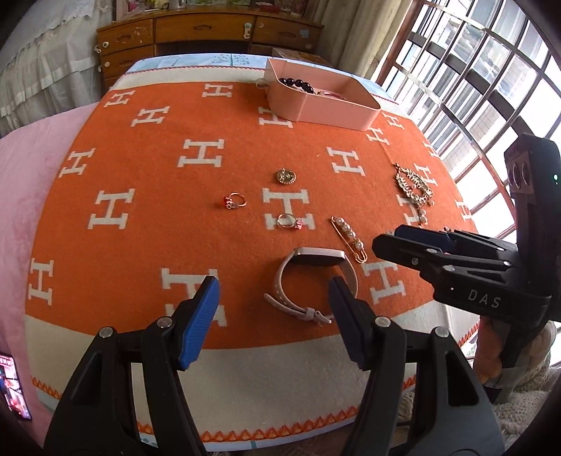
Q1. Is the point at (195, 61) or the point at (122, 88) the nearer one?
A1. the point at (122, 88)

Q2. Is the point at (438, 226) or the point at (142, 309) the nearer one?
A2. the point at (142, 309)

Q3. Is the point at (192, 113) or the point at (197, 277) the nearer one?
A3. the point at (197, 277)

Q4. The point at (272, 35) — depth? A rough figure will do.
A4. 30 in

Q5. What is the direct line distance between the point at (195, 61) and the point at (142, 309)? A rough figure will do.
A5. 19 in

Q6. For the log: distance between the point at (438, 226) and the point at (122, 88)? A rough figure will do.
A6. 22 in

